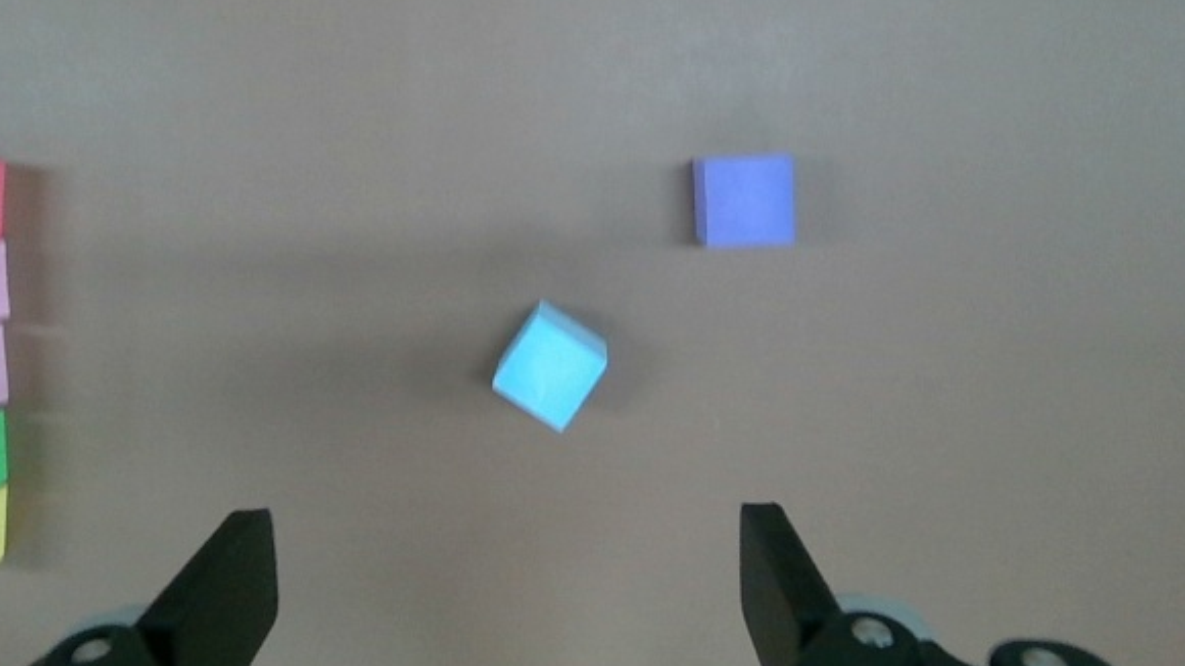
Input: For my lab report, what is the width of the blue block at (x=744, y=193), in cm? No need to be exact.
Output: Roughly 7 cm.
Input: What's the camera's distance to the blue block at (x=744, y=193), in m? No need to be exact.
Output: Roughly 0.53 m.
